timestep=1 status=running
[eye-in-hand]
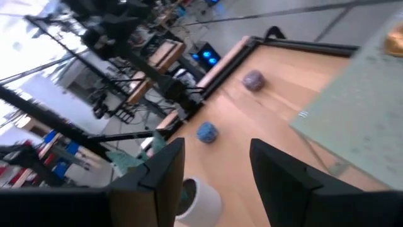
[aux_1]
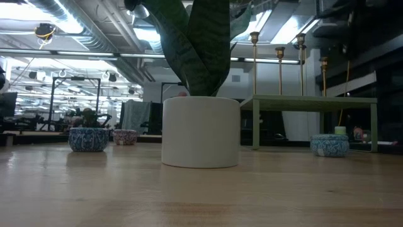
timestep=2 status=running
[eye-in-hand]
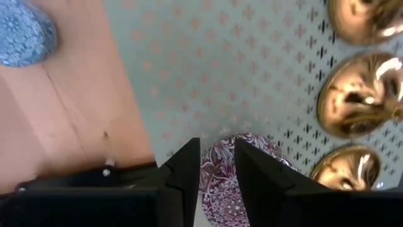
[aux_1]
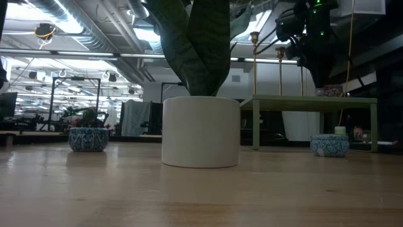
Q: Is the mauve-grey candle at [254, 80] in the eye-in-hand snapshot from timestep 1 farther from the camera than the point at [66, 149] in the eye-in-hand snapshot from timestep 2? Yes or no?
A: Yes.
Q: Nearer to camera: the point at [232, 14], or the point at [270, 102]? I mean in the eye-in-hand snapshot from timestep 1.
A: The point at [270, 102].
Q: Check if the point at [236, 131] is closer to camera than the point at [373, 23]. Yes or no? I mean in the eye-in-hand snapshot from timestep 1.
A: Yes.
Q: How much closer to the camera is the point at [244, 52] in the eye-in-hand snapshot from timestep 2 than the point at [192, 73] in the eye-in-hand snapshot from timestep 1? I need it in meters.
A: 2.010 metres.
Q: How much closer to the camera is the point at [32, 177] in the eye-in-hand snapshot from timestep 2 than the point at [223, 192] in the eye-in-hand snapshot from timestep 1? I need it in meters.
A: 0.179 metres.
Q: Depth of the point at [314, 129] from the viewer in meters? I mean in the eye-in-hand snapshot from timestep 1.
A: Around 0.243 metres.
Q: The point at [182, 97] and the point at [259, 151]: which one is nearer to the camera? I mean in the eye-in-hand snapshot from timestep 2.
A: The point at [259, 151].
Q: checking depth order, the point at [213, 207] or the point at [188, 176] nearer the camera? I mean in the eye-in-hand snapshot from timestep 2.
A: The point at [188, 176].
